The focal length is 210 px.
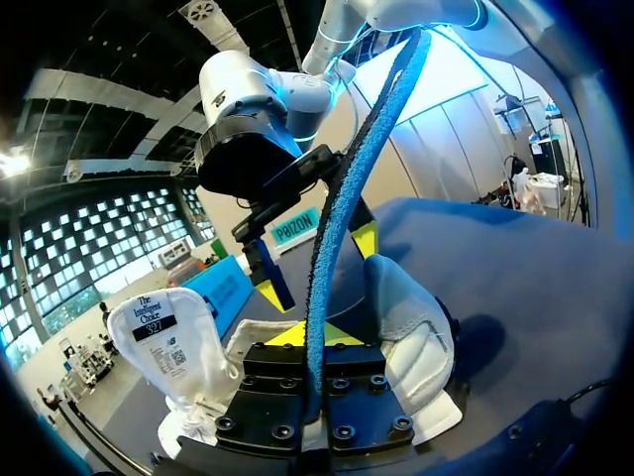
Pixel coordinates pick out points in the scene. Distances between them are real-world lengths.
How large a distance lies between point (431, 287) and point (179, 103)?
5733mm

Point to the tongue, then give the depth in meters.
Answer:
(163, 327), 0.110 meters

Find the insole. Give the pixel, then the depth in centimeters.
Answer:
(342, 218), 6.3 centimeters

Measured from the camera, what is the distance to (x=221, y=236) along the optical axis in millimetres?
2574

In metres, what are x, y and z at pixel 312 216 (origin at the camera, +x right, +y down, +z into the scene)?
(-0.024, -0.215, 1.724)

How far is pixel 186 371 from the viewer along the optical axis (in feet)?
0.362

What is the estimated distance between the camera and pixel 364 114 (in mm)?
1752

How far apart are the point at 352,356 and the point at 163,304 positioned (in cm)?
12.7

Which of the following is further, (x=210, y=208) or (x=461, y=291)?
(x=210, y=208)

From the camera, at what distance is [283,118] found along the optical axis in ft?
0.704

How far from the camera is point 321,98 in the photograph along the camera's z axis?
0.267m

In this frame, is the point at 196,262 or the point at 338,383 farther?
the point at 196,262

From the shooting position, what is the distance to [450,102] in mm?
1562

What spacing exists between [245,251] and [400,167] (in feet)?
6.748

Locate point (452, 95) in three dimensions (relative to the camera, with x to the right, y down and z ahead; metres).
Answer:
(1.114, -1.197, 1.110)

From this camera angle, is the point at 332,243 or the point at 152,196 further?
the point at 152,196

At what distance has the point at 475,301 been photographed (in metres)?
0.167

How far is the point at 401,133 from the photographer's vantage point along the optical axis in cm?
178.4

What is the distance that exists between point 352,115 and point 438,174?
1085mm
